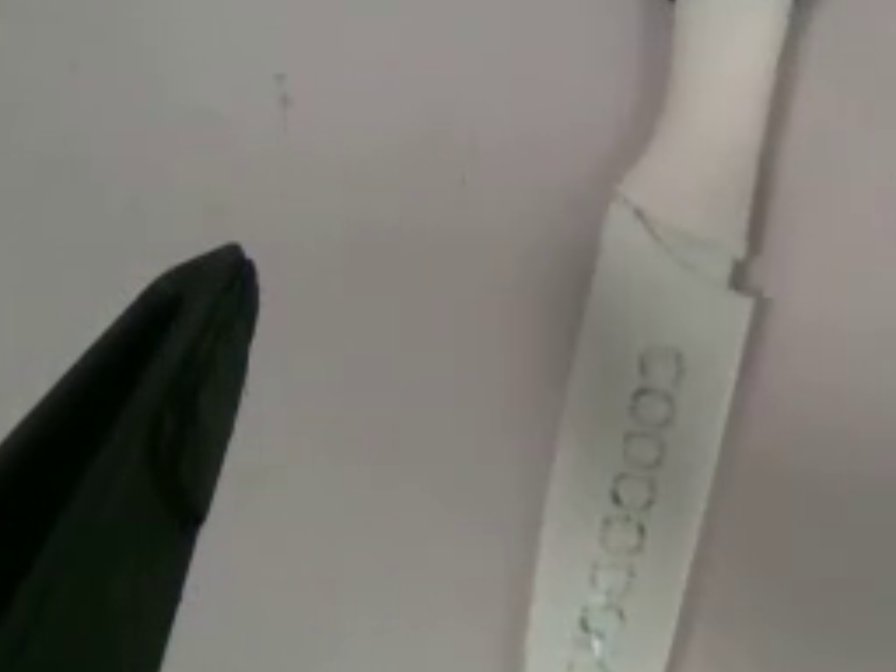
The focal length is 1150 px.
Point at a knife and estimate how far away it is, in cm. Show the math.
Pixel: (666, 309)
Opposite edges: (595, 274), (752, 308)
Span in pixels = sqrt((752 - 595)**2 + (308 - 274)**2) = 161 px
Physical span ~ 2.6 cm
Distance from the camera = focal length * physical span / span in pixels = 1150 * 2.6 / 161 = 18.6 cm
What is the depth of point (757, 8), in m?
0.180
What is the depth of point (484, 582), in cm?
19.0
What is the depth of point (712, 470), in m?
0.180
